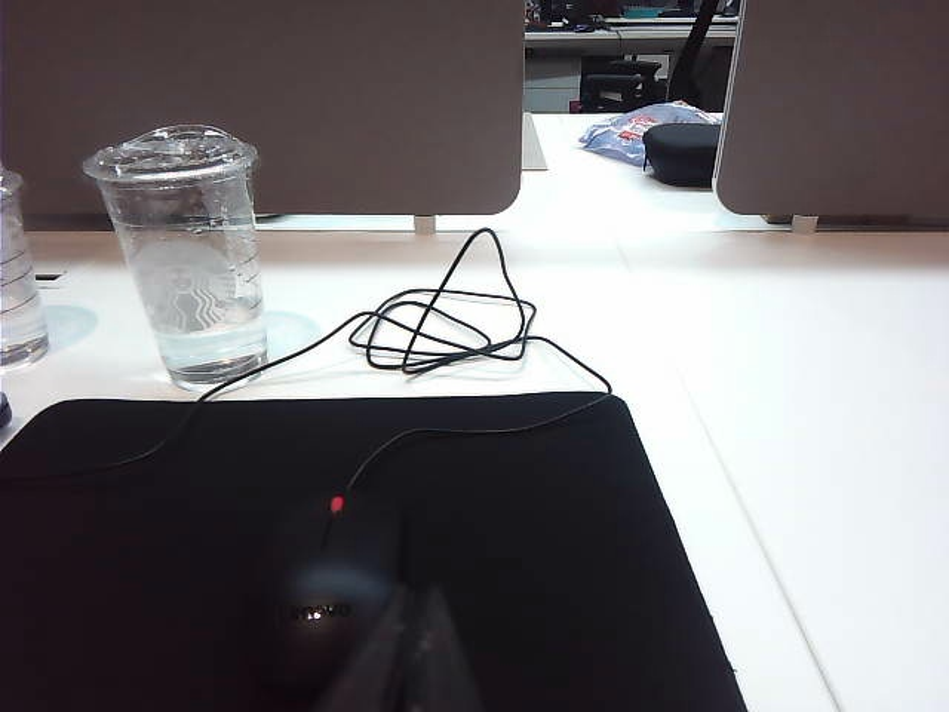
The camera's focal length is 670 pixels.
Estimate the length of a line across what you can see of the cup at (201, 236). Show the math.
Actual size ~ 15.9 cm
Endpoints: (157, 129), (254, 365)
Apparent size = sqrt((254 - 157)**2 + (365 - 129)**2) = 255 px
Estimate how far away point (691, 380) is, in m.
0.459
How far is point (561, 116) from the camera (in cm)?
136.2
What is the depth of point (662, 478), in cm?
36.8
